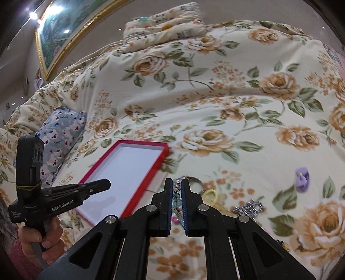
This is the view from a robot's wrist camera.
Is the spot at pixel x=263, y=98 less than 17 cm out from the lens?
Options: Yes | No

No

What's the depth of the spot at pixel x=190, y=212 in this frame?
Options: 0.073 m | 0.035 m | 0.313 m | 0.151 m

0.073 m

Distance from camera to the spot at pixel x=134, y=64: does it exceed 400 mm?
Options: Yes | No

Yes

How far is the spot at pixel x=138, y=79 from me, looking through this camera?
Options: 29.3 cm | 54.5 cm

54.5 cm

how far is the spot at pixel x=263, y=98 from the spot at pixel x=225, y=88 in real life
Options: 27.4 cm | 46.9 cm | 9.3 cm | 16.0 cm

16.0 cm

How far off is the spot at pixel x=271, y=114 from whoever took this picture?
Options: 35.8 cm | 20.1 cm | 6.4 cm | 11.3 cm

35.8 cm

